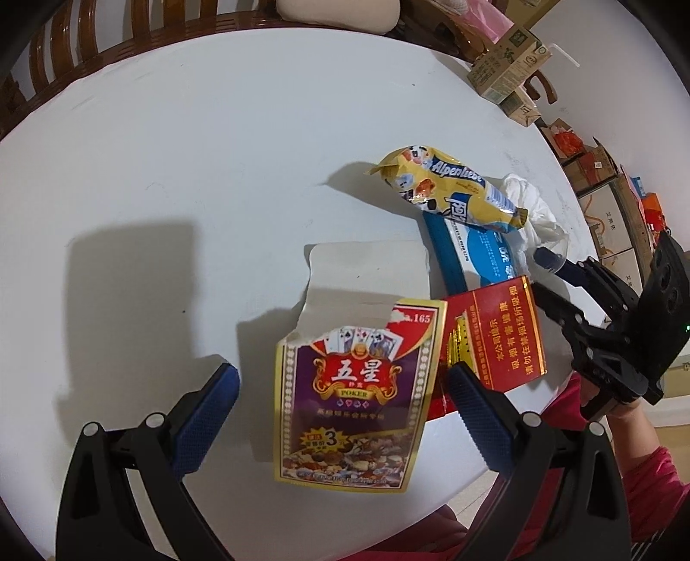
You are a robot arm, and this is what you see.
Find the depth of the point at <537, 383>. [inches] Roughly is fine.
7 inches.
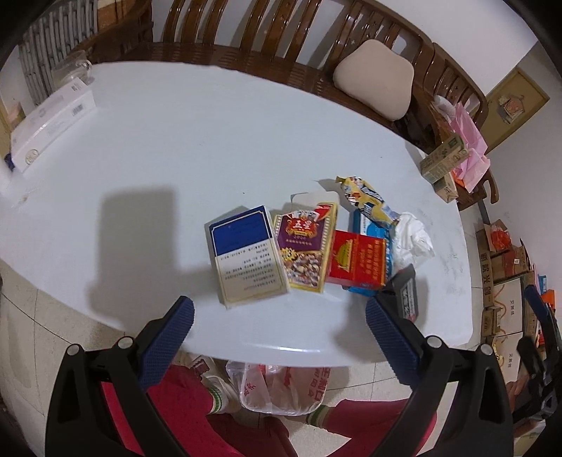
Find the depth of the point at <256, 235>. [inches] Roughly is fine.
8 inches.
